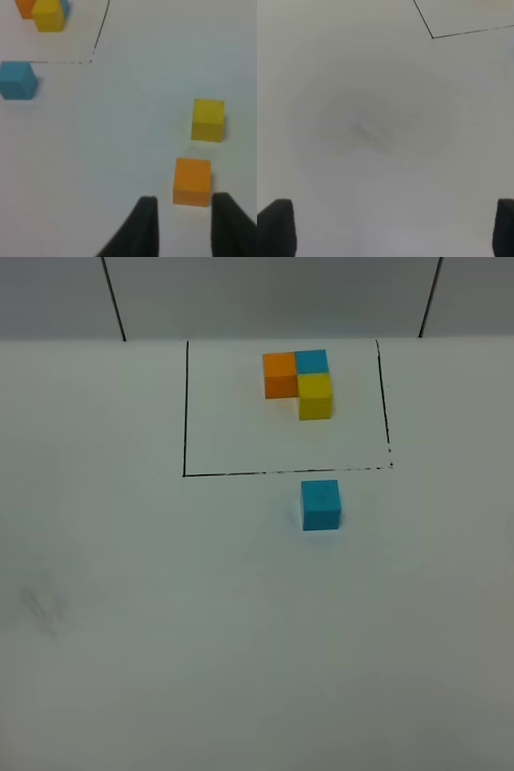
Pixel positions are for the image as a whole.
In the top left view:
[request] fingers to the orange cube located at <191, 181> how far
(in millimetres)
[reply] 246 millimeters from the fingertips.
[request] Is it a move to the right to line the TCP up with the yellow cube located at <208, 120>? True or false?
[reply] True.
